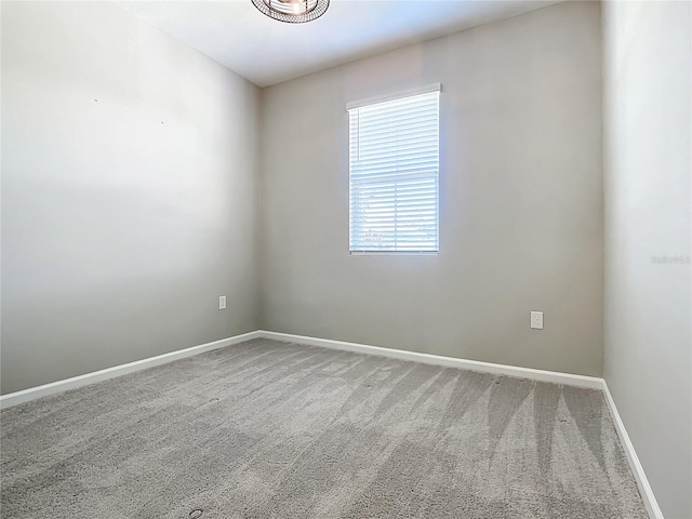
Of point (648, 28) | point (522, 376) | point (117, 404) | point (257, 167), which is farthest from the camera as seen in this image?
point (257, 167)

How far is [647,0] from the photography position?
4.07 ft

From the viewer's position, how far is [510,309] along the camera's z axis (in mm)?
2477

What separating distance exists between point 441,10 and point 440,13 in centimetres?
4

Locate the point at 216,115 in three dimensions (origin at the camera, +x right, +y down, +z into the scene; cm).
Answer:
(-119, -133, 318)

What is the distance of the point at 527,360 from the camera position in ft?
7.96

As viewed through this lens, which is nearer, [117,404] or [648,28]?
[648,28]

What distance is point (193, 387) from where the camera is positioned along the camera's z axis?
7.40 ft

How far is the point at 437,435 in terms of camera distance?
164 centimetres

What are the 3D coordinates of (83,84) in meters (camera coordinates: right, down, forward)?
(-1.72, -1.15, 2.27)

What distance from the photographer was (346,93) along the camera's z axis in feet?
10.3

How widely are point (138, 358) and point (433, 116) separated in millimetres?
2940

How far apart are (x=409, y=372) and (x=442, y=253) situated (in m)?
0.94

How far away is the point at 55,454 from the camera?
1.49 m

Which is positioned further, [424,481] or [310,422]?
[310,422]

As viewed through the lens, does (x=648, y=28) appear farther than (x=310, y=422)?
No

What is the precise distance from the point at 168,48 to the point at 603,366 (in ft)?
12.8

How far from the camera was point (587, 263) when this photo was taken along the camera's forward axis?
224 cm

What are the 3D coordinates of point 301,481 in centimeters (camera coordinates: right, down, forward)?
(-17, 84, 131)

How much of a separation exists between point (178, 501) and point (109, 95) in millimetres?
2550

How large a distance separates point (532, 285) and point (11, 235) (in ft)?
10.6

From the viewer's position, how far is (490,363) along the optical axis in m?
2.54

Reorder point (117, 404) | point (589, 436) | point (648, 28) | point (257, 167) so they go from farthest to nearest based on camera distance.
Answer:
point (257, 167) > point (117, 404) > point (589, 436) > point (648, 28)
